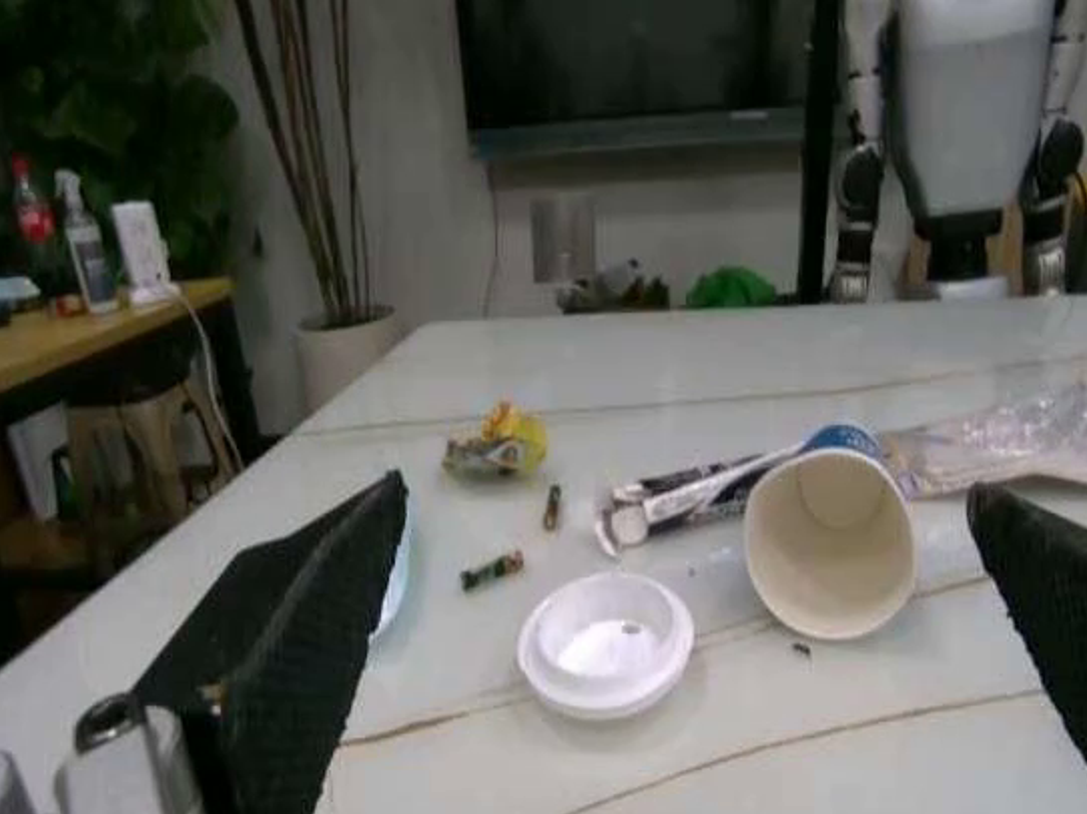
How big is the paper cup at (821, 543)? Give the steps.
Real size ≈ 8.7 cm
Edge pixels: (751, 579), (903, 503)
Apparent size = √((903 − 751)² + (579 − 503)²) = 170 px
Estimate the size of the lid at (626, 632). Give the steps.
Real size ≈ 8.8 cm
Edge pixels: (536, 693), (678, 598)
Apparent size = √((678 − 536)² + (693 − 598)²) = 171 px
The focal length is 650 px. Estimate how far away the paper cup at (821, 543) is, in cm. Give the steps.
Depth = focal length × real size / apparent size = 650 × 8.7 / 170 = 33.3 cm
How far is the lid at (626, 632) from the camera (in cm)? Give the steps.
Depth = focal length × real size / apparent size = 650 × 8.8 / 171 = 33.5 cm
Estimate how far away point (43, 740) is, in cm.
33.4
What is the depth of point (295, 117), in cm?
221.7
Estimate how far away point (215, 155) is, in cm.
250.5
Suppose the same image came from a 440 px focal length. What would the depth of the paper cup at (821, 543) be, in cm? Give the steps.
Depth = focal length × real size / apparent size = 440 × 8.7 / 170 = 22.5 cm
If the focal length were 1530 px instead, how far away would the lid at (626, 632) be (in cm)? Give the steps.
Depth = focal length × real size / apparent size = 1530 × 8.8 / 171 = 78.7 cm
